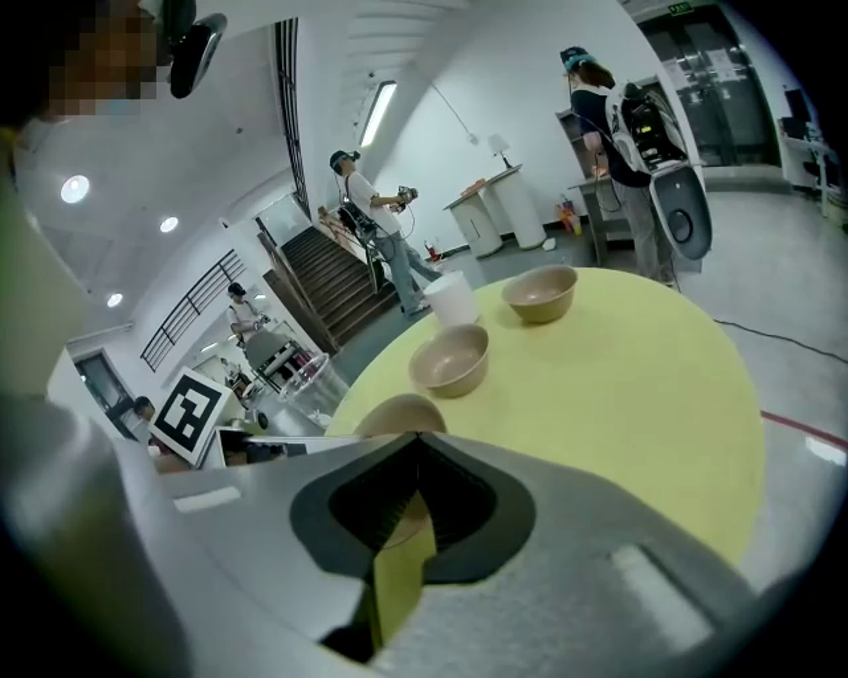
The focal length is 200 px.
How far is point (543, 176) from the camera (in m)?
1.411
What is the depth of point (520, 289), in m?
0.311
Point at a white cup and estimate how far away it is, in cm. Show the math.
Pixel: (451, 299)
Edge pixels: (433, 312), (472, 292)
Apparent size = sqrt((472 - 433)^2 + (312 - 292)^2) = 44 px
True size: about 7.9 cm
Depth = focal length * true size / apparent size = 200 * 7.9 / 44 = 35.9 cm
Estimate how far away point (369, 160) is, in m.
3.158
